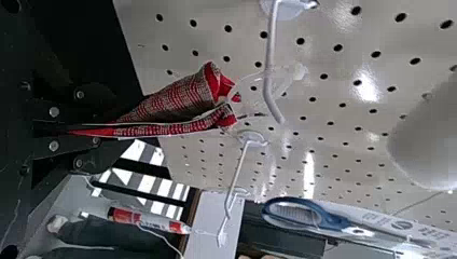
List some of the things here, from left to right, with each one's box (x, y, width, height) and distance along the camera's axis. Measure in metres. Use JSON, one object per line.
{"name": "red and white tube", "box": [107, 207, 85, 27], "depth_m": 0.393}
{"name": "white pegboard", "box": [114, 0, 343, 230], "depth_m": 0.184}
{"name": "white metal hook", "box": [217, 131, 50, 116], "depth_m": 0.295}
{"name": "blue-handled scissors", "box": [262, 196, 173, 52], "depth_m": 0.243}
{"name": "white round object", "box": [387, 73, 70, 118], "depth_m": 0.108}

